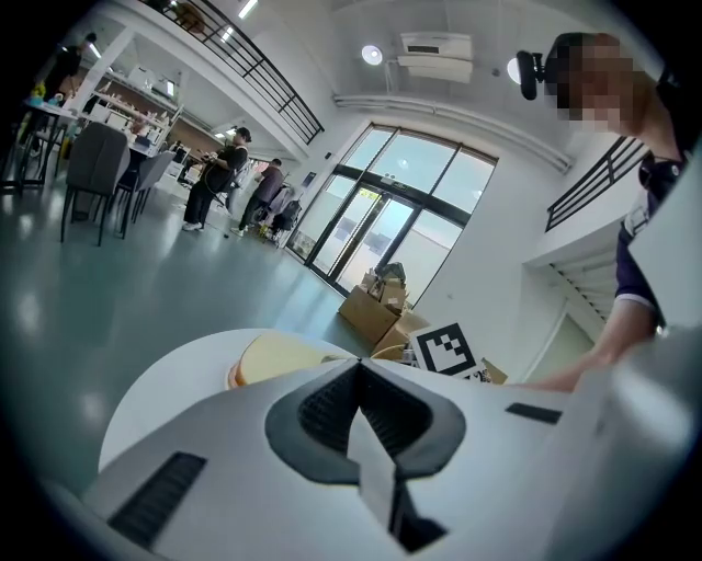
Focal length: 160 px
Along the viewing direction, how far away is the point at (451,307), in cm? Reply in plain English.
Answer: In this image, the depth of the point at (451,307) is roughly 242.3 cm.
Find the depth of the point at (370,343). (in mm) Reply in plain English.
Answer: The point at (370,343) appears at a camera distance of 2146 mm.
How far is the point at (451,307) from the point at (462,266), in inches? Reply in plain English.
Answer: Measured in 3D, the distance from the point at (451,307) to the point at (462,266) is 27.3 in.
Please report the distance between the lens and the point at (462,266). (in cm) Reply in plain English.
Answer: From the viewpoint of this photo, the point at (462,266) is 242.7 cm away.
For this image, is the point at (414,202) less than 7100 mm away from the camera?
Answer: yes
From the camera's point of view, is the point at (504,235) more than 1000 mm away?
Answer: yes
